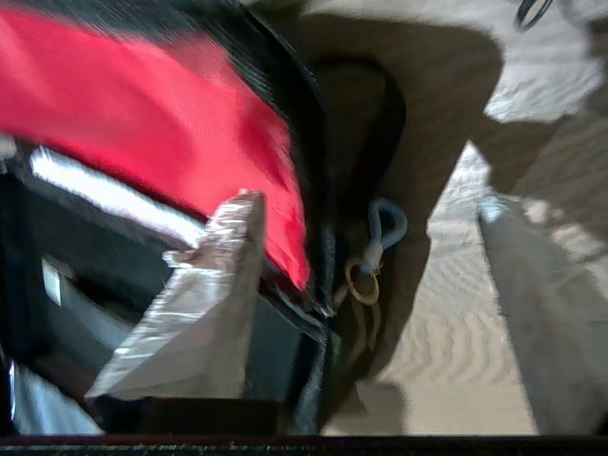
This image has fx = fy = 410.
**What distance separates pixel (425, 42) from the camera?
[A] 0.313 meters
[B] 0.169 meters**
A

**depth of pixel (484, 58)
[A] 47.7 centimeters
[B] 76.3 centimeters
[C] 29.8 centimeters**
C

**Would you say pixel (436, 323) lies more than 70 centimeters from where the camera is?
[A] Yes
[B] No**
B

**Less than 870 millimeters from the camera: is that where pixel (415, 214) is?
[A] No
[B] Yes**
B

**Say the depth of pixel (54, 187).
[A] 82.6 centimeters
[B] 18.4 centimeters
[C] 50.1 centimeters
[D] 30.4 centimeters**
D

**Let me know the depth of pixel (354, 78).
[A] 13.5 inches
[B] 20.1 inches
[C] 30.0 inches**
A

